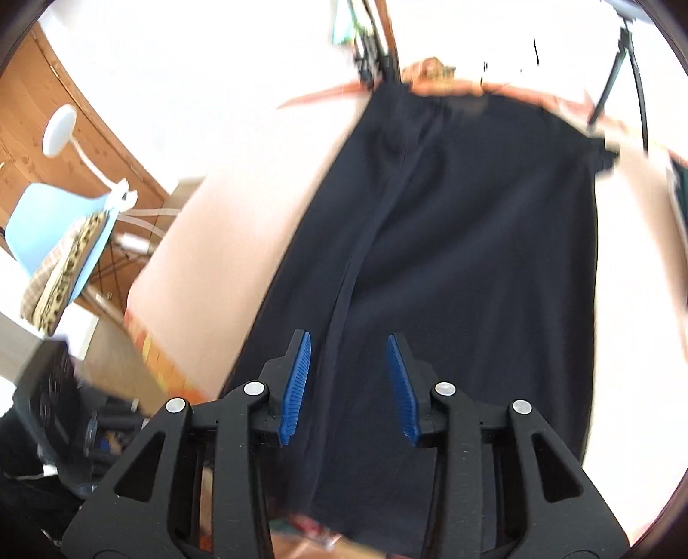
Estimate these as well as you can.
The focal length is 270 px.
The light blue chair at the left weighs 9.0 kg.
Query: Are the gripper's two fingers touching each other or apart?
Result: The two fingers are apart, with a gap between them.
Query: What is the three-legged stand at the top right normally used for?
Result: Holding a camera or similar device steady
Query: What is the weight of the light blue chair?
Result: 9.0 kg
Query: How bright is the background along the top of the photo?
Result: It is very bright and looks washed out.
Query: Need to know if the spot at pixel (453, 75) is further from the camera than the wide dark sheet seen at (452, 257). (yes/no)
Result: Yes.
